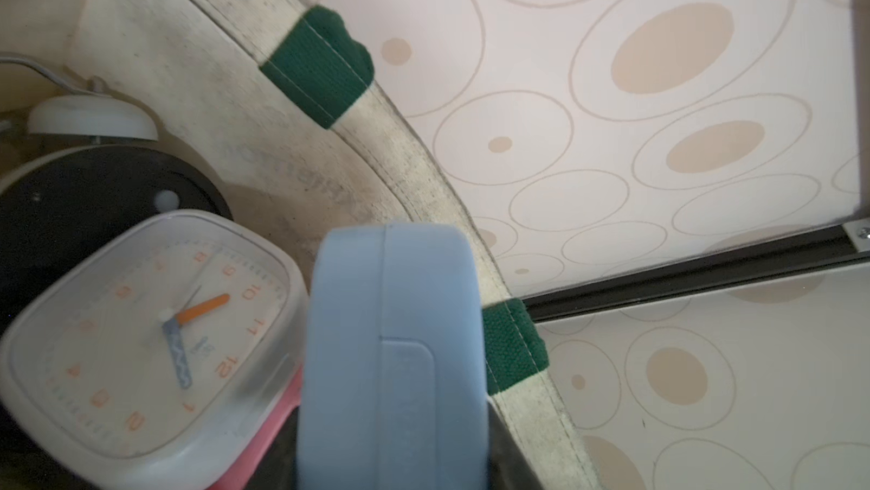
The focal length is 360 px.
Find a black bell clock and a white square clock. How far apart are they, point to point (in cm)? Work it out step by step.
Black bell clock: at (58, 230), depth ≈ 14.3 cm
White square clock: at (153, 338), depth ≈ 13.4 cm
Offset across the image ≈ 5.7 cm
Depth offset = 14.3 − 13.4 = 0.9 cm
Total distance = √(offset across the image² + depth offset²) = √(5.7² + 0.9²) = 5.8 cm
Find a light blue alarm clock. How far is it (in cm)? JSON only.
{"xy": [390, 372], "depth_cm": 7.6}
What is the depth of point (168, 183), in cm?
17.8
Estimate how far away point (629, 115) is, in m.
0.252
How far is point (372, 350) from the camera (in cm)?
7.7
